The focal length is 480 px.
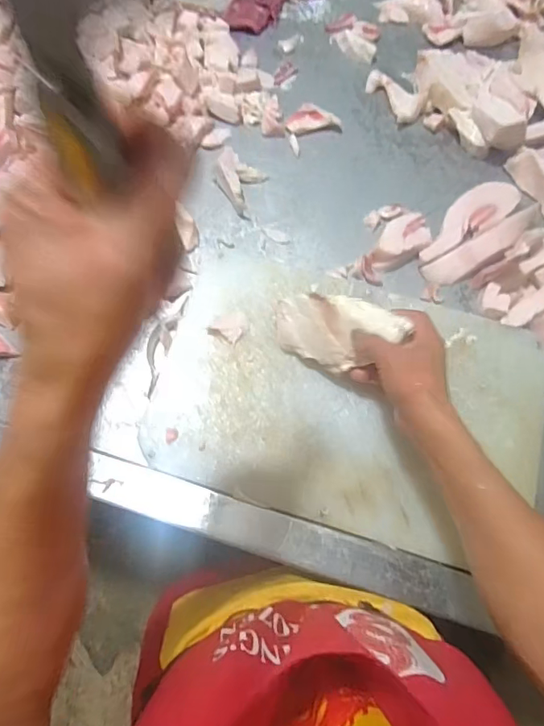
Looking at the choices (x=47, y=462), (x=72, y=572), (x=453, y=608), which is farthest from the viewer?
(x=453, y=608)

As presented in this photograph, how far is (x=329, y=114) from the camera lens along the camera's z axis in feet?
2.297

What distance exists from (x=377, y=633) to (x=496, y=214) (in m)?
0.545

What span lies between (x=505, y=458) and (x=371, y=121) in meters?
0.512

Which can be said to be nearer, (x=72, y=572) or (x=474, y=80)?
(x=72, y=572)

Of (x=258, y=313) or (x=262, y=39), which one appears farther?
(x=262, y=39)

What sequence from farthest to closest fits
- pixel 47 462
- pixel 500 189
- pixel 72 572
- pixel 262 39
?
pixel 262 39 > pixel 500 189 > pixel 72 572 > pixel 47 462

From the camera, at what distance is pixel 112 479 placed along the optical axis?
568mm

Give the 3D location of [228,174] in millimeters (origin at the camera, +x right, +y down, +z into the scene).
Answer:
(-60, -261, 658)

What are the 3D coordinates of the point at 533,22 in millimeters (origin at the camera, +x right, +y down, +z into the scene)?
(408, -533, 748)

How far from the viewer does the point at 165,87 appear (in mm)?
691

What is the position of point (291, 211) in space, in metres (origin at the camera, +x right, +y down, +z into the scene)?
(0.027, -0.214, 0.677)

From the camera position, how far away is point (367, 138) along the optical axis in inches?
28.14

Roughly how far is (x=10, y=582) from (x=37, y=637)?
1.77 inches

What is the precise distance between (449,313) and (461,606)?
0.335 meters

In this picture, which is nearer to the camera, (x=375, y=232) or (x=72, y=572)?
(x=72, y=572)

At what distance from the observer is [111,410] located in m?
0.598

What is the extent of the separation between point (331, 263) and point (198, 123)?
0.292 m

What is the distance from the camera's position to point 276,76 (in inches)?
29.11

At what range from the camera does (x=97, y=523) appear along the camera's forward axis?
1.263 meters

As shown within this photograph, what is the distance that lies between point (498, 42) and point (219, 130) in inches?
18.83

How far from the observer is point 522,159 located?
67.4 centimetres

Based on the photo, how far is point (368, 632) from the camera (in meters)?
0.352
